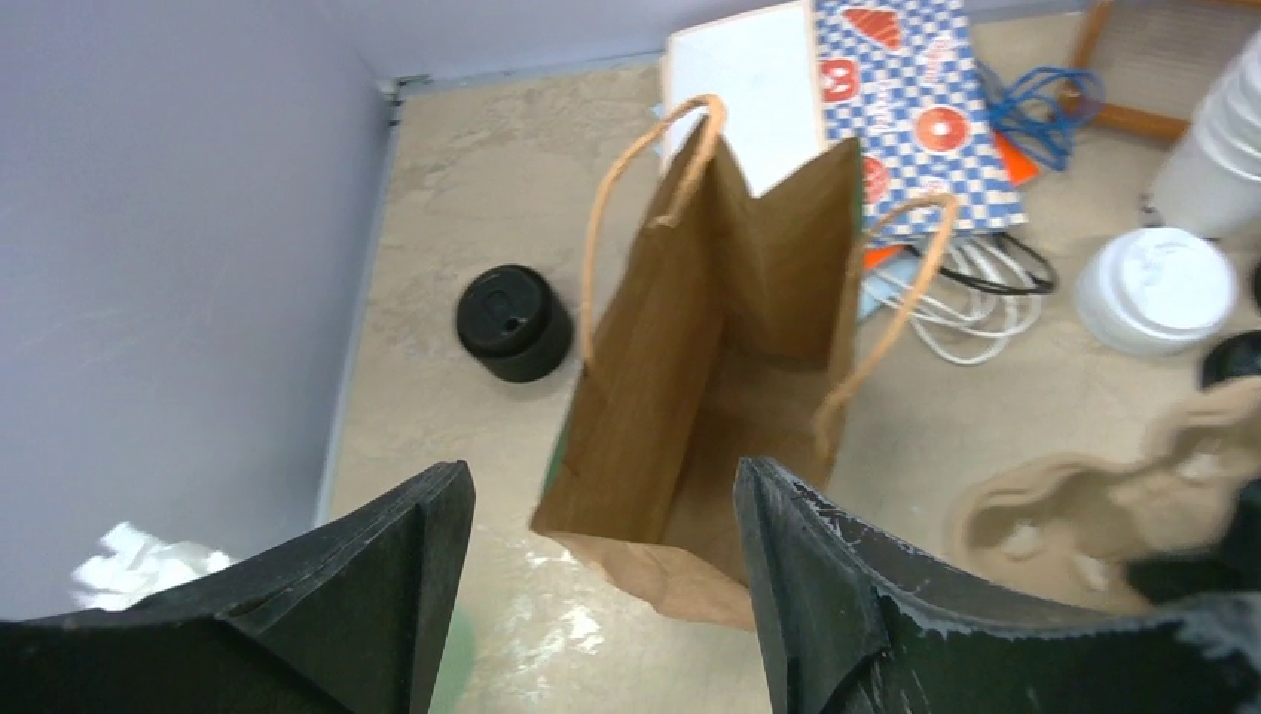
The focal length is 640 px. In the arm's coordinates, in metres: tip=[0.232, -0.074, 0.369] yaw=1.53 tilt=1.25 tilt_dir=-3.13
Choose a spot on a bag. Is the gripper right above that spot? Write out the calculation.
Bag: at (628, 506)
Where the gripper would land: (668, 546)
Offset right in the picture ~ -0.035 m
Offset up in the picture ~ 0.037 m
Picture right, in the arm's axes = (cos(yaw), sin(yaw)) = (cos(1.53), sin(1.53)) = (0.041, 0.999)
Picture up, in the arm's axes = (-sin(yaw), cos(yaw)) = (-0.999, 0.041)
Move = offset right * picture right + offset up * picture up = -0.035 * (0.041, 0.999) + 0.037 * (-0.999, 0.041) = (-0.038, -0.033) m
Target = tip + move = (0.232, -0.074) + (-0.038, -0.033) = (0.194, -0.107) m
Length of the move = sqrt((-0.038)**2 + (-0.033)**2) = 0.050 m
Lined up (within 0.02 m)? 0.050 >= 0.02, so no
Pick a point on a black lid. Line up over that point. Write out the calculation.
Black lid: at (513, 326)
Where the gripper would land: (668, 546)
Offset right in the picture ~ -0.143 m
Offset up in the picture ~ 0.198 m
Picture right, in the arm's axes = (cos(yaw), sin(yaw)) = (cos(1.53), sin(1.53)) = (0.041, 0.999)
Picture up, in the arm's axes = (-sin(yaw), cos(yaw)) = (-0.999, 0.041)
Move = offset right * picture right + offset up * picture up = -0.143 * (0.041, 0.999) + 0.198 * (-0.999, 0.041) = (-0.204, -0.135) m
Target = tip + move = (0.232, -0.074) + (-0.204, -0.135) = (0.028, -0.209) m
Length of the move = sqrt((-0.204)**2 + (-0.135)**2) = 0.245 m
Lined up before moving (within 0.02 m)? 0.245 >= 0.02, so no
